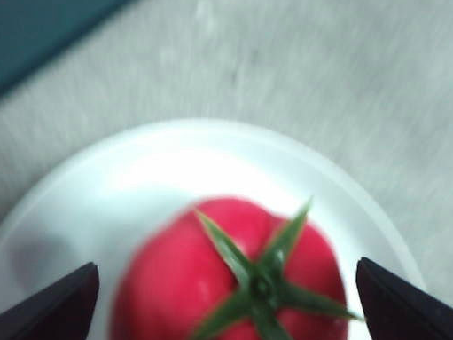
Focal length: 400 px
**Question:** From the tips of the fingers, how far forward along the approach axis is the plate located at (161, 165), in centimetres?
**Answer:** 8.1 centimetres or so.

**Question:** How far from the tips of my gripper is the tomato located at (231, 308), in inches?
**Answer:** It measures 0.5 inches.

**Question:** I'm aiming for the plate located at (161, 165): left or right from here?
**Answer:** Pretty sure it's left.

